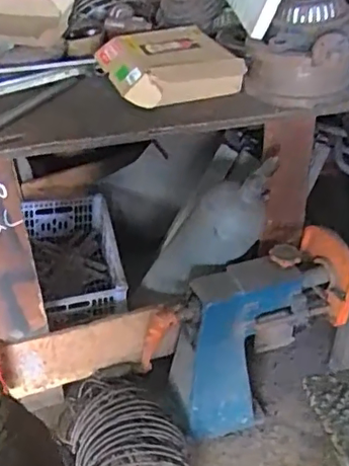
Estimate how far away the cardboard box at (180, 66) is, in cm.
124.4
